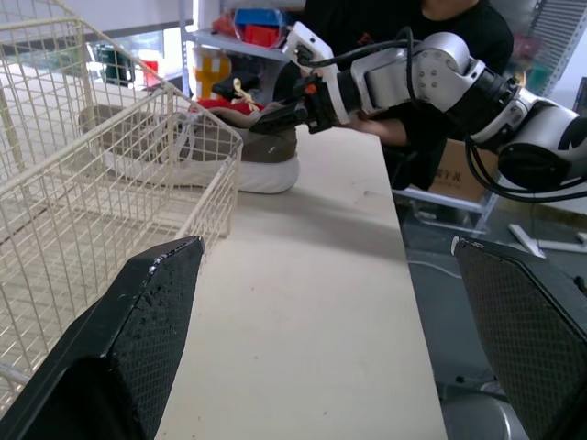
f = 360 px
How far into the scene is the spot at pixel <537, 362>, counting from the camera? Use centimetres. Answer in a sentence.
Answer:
The distance from the camera to the spot at pixel <537, 362> comes out to 6.6 cm.
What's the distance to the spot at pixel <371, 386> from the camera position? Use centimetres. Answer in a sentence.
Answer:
By my estimate, the spot at pixel <371, 386> is 26.1 cm from the camera.
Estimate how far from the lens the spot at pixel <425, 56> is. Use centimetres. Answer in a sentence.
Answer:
The estimated depth of the spot at pixel <425, 56> from the camera is 34.1 cm.
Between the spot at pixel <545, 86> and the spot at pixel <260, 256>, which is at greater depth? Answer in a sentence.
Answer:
When the spot at pixel <545, 86> and the spot at pixel <260, 256> are compared by camera distance, the farther is the spot at pixel <545, 86>.
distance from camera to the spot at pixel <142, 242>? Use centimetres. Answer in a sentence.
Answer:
By my estimate, the spot at pixel <142, 242> is 32.7 cm from the camera.
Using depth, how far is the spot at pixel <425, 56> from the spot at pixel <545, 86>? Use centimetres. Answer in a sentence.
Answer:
As the crow flies, the spot at pixel <425, 56> to the spot at pixel <545, 86> is 134.4 cm.
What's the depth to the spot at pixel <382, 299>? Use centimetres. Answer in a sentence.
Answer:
The spot at pixel <382, 299> appears at a camera distance of 33.8 cm.
